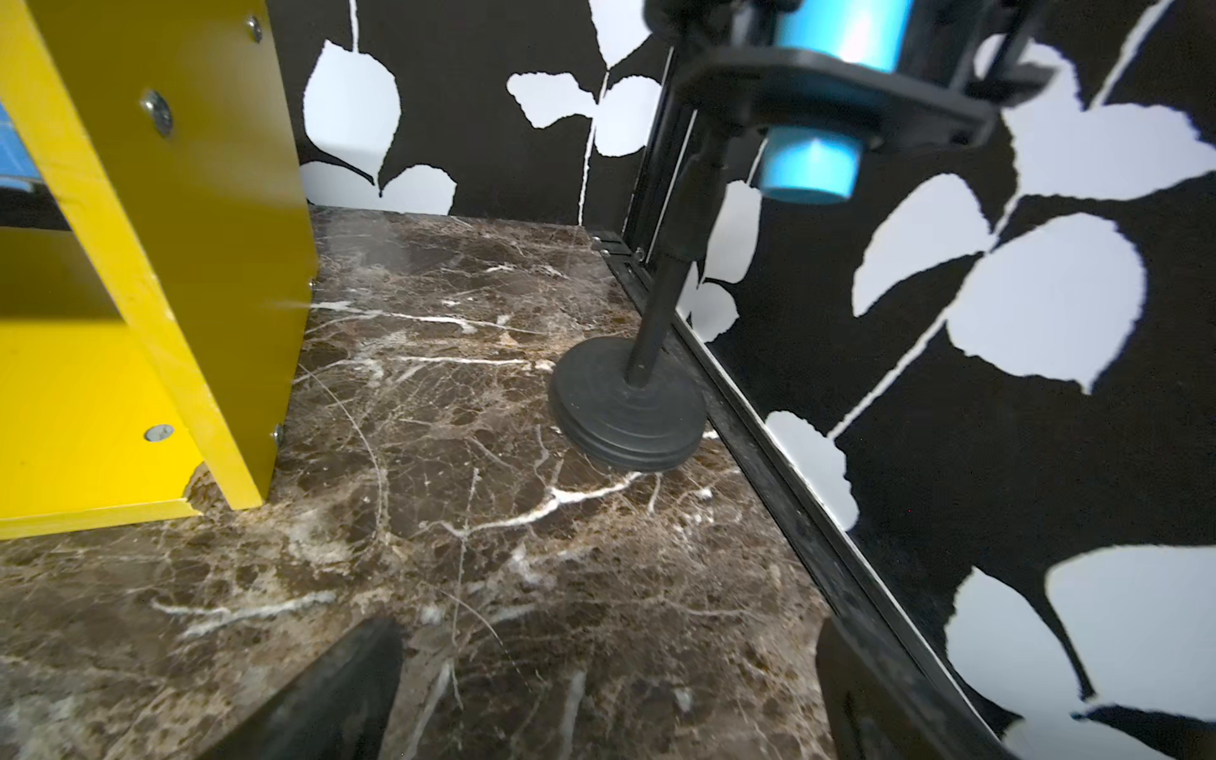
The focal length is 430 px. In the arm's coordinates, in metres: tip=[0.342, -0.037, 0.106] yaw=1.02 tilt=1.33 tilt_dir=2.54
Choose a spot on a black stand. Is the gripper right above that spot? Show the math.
Black stand: at (625, 410)
Going straight down, the gripper lands at: (550, 747)
Gap right in the picture ≈ 0.029 m
Gap up in the picture ≈ 0.153 m
Picture right, in the arm's axes = (cos(yaw), sin(yaw)) = (cos(1.02), sin(1.02)) = (0.523, 0.852)
Picture up, in the arm's axes = (-sin(yaw), cos(yaw)) = (-0.852, 0.523)
Move = gap right × picture right + gap up × picture up = 0.029 × (0.523, 0.852) + 0.153 × (-0.852, 0.523) = (-0.115, 0.105) m
Target = tip + move = (0.342, -0.037) + (-0.115, 0.105) = (0.227, 0.068) m
Length of the move = √((-0.115)² + 0.105²) = 0.156 m
Lined up (within 0.02 m)? 0.156 ≥ 0.02, so no
